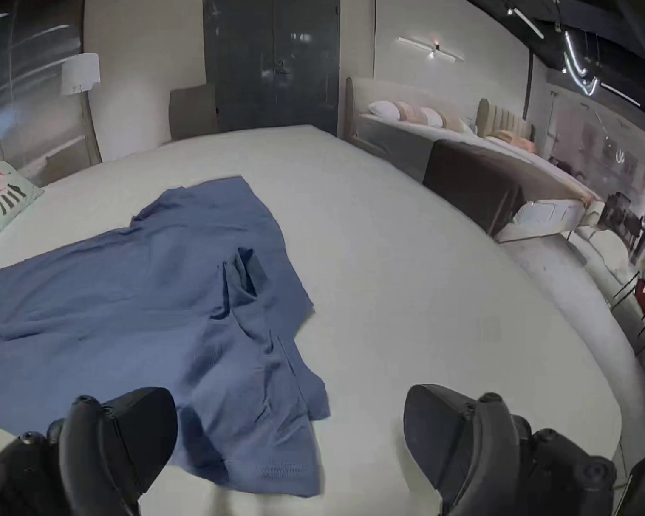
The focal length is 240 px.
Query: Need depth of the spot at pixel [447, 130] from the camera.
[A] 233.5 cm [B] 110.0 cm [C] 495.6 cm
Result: [A]
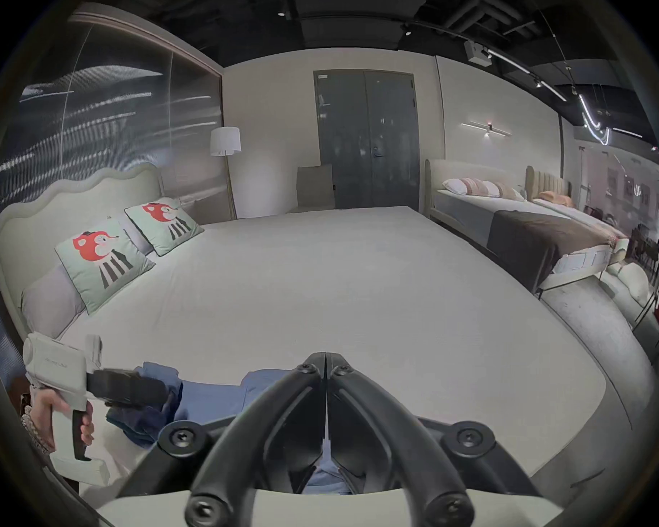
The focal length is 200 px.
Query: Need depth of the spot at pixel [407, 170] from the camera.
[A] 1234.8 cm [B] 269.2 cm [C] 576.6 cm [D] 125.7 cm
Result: [B]
